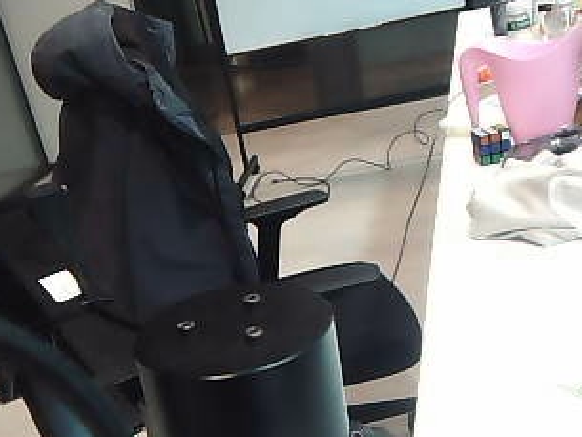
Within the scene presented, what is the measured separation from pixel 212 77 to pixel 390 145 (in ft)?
3.876

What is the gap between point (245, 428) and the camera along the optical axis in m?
0.243

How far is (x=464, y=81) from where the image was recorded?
1.778 metres

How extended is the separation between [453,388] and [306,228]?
2.863 m

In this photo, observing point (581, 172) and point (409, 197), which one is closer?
point (581, 172)

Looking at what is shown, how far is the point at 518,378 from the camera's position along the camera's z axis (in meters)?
0.904

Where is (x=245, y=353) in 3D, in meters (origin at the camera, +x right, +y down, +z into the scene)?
(-0.013, 0.039, 0.248)

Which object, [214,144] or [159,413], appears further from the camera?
[214,144]

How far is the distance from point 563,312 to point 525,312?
0.138ft

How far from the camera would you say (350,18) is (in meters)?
4.029

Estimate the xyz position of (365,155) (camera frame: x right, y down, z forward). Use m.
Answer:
(0.386, -0.325, 4.618)

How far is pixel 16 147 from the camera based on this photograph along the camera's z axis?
5394mm

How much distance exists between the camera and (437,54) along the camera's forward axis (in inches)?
195.25

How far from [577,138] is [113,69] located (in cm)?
78.4

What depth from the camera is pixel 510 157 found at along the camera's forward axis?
155.5 cm

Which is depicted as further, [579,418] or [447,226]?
[447,226]

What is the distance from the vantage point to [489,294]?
1.105m

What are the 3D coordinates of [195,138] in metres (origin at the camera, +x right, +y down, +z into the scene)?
(-0.169, -0.141, 1.547)

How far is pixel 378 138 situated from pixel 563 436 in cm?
415.2

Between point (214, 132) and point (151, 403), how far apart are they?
1.397 meters

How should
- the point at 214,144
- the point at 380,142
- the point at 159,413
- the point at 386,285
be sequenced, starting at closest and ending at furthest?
the point at 159,413
the point at 214,144
the point at 386,285
the point at 380,142

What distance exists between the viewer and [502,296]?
1.092 m

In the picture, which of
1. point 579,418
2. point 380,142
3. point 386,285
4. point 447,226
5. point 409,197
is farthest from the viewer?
point 380,142
